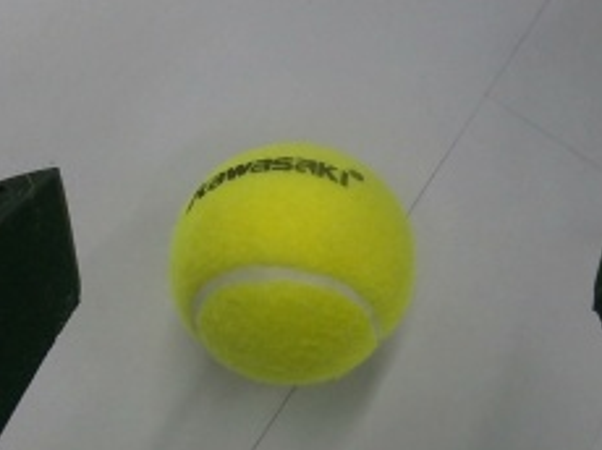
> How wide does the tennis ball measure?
2.4 inches
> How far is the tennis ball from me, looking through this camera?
5.0 inches
